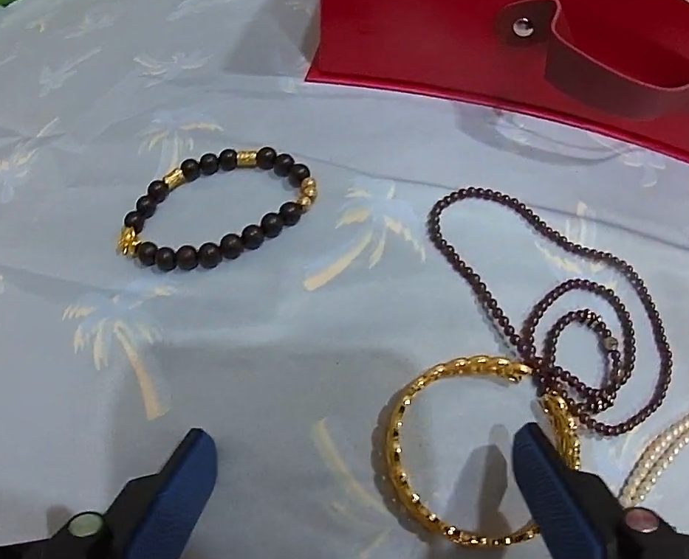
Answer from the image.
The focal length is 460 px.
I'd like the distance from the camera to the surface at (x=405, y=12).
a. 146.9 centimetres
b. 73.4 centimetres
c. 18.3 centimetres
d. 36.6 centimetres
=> c. 18.3 centimetres
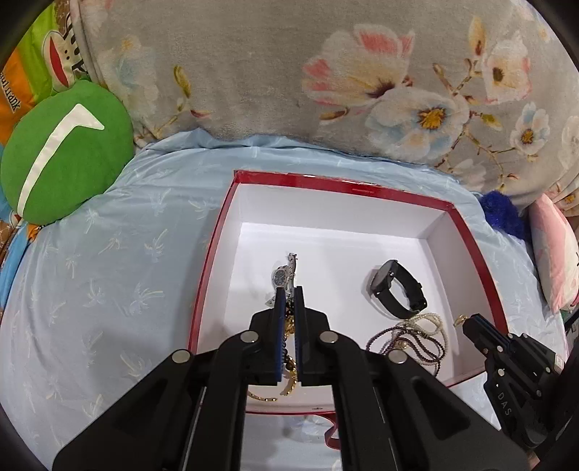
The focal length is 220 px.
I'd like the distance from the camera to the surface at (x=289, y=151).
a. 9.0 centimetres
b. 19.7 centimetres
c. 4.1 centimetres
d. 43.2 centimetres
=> d. 43.2 centimetres
